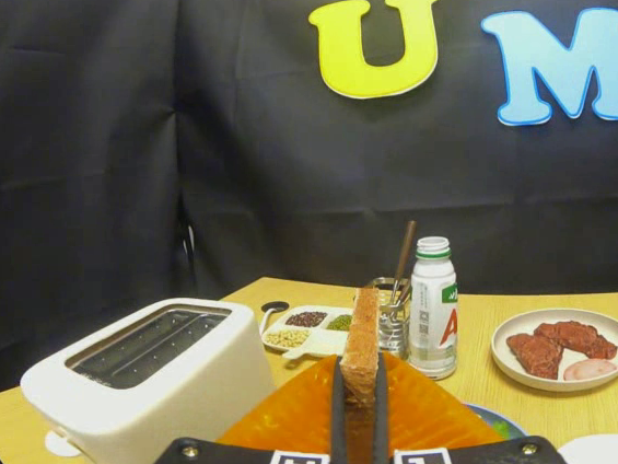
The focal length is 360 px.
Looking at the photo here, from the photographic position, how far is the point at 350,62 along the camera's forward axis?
735 millimetres

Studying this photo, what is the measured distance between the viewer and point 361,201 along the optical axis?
30.85 inches

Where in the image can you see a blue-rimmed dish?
[505,424]

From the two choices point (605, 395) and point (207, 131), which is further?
point (207, 131)

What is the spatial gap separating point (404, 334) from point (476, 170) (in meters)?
0.421

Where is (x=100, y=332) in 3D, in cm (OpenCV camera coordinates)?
(-18.4, 10.0, 26.3)

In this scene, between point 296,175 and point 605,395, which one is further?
point 296,175

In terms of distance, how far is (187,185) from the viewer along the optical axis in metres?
1.015

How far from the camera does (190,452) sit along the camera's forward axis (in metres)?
0.067

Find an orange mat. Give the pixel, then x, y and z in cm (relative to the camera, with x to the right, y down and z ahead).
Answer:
(303, 416), at (-0.4, 6.4, 9.6)

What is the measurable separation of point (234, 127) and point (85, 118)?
40.8 cm

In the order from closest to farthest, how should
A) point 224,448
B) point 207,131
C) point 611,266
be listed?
1. point 224,448
2. point 611,266
3. point 207,131

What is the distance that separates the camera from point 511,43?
0.562 meters

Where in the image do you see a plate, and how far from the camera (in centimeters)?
(563, 348), 36.6 centimeters

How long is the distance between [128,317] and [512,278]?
70.4 cm

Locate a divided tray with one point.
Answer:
(303, 325)

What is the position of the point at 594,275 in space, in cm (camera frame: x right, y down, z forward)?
(59.6, 11.6, 57.9)

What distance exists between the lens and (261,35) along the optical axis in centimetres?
81.4

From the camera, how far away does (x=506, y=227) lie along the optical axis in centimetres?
65.4

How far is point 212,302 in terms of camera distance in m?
0.326

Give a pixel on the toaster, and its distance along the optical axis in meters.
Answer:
(144, 383), 0.189 meters

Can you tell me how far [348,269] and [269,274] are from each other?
0.233 metres

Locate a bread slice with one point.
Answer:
(364,345)
